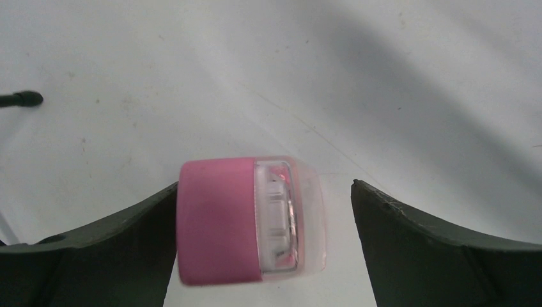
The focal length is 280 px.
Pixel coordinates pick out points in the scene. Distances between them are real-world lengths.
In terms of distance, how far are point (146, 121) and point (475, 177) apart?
353 millimetres

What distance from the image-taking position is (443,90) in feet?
0.985

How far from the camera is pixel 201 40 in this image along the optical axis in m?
0.328

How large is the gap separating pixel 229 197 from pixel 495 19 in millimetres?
398

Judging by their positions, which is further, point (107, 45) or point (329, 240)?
point (107, 45)

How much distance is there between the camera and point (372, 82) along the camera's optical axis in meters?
0.306

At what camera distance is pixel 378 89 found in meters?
0.304

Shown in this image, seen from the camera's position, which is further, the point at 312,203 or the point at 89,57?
the point at 89,57

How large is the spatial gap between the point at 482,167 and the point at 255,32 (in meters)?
0.288

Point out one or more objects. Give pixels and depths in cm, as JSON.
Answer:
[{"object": "metronome", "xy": [249, 221], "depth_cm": 8.3}]

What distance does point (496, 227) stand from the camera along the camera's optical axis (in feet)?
0.869

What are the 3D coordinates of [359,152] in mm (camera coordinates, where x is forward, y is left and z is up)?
(288, -90, 1)

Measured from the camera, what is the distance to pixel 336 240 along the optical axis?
0.268m

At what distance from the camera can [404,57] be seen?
0.312 m

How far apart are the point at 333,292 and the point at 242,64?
0.845ft

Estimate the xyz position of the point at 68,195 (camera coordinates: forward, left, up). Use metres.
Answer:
(0.289, 0.217, -0.044)

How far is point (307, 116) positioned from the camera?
29.9 centimetres

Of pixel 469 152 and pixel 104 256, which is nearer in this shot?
pixel 104 256
